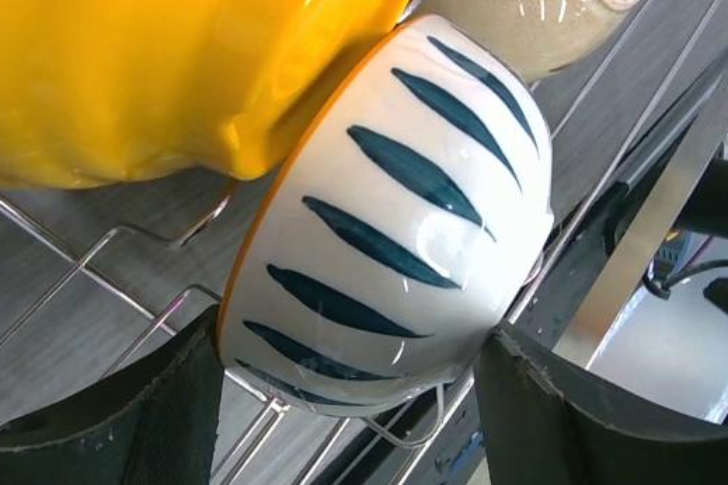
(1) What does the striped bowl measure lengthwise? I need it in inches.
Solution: 3.4
